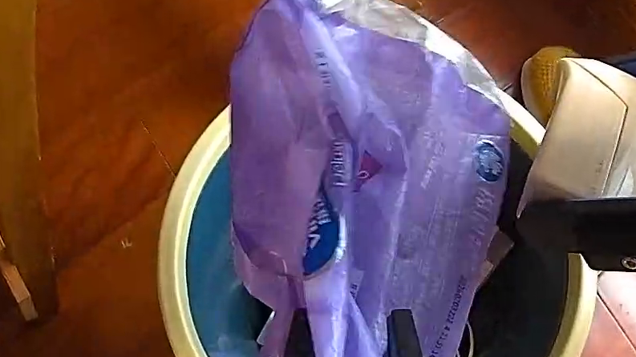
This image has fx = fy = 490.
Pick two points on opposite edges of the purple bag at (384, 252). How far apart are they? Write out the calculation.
Physical span ≈ 6.3 cm
Edge pixels: (234, 249), (485, 254)
Span in pixels = sqrt((485 - 234)^2 + (254 - 249)^2) = 251 px
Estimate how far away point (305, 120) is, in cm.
10.9
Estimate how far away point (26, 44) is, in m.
0.209
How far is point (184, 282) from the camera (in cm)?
23.8
